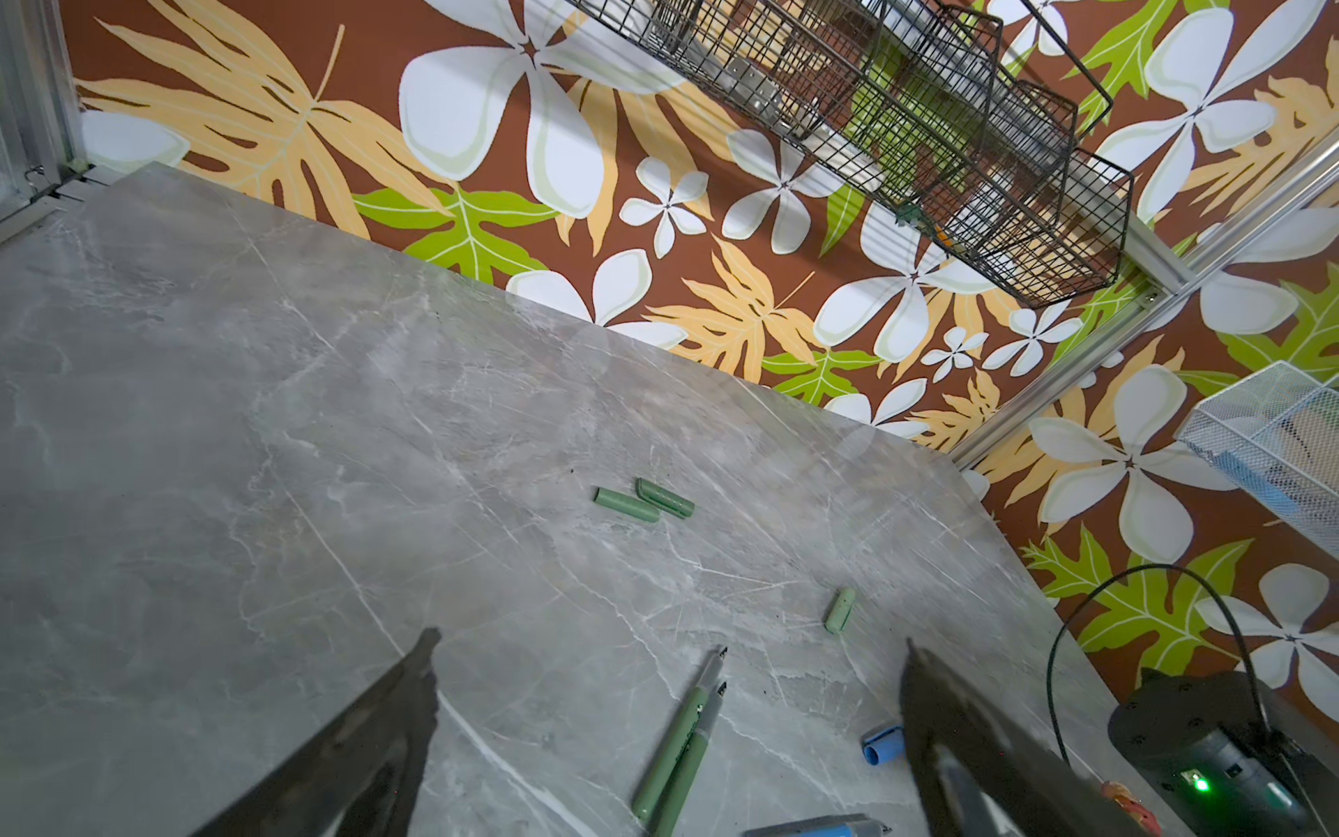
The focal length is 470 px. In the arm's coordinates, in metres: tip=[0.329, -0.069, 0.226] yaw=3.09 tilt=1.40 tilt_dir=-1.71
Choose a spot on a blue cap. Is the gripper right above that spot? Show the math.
Blue cap: pixel (886, 745)
Spot straight below the gripper: below the image
Error right in the image ≈ 0.305 m
Error up in the image ≈ 0.098 m
Image right, in the arm's axes = (cos(yaw), sin(yaw)) = (cos(3.09), sin(3.09)) = (-0.999, 0.052)
Image up, in the arm's axes = (-sin(yaw), cos(yaw)) = (-0.052, -0.999)
Move = error right · image right + error up · image up = 0.305 · (-0.999, 0.052) + 0.098 · (-0.052, -0.999) = (-0.310, -0.082) m
New position = tip + move = (0.329, -0.069) + (-0.310, -0.082) = (0.019, -0.151) m
Length of the move = √((-0.310)² + (-0.082)²) = 0.321 m
Lined up (within 0.02 m)? 0.321 ≥ 0.02, so no
